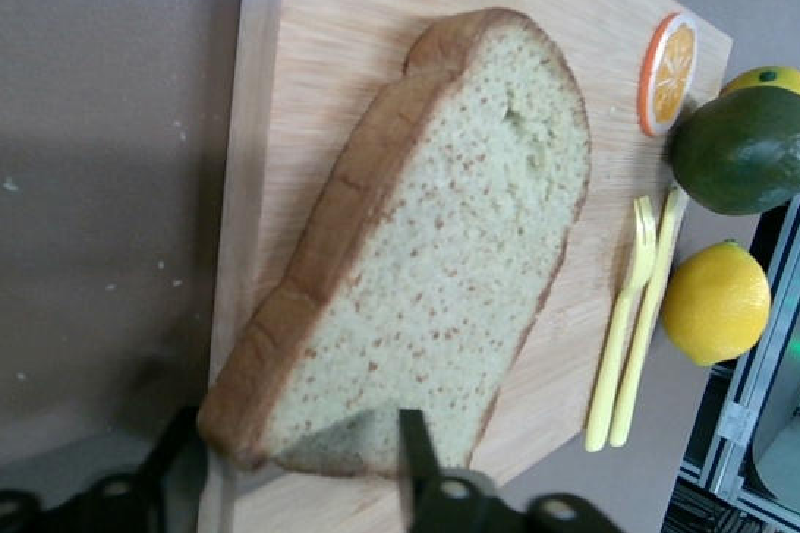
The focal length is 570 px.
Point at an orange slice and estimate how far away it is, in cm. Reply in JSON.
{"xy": [667, 72], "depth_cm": 27.4}
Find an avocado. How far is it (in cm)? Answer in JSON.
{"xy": [739, 153], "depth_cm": 27.6}
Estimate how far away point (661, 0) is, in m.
0.260
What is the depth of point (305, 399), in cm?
14.1
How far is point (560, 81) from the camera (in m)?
0.183
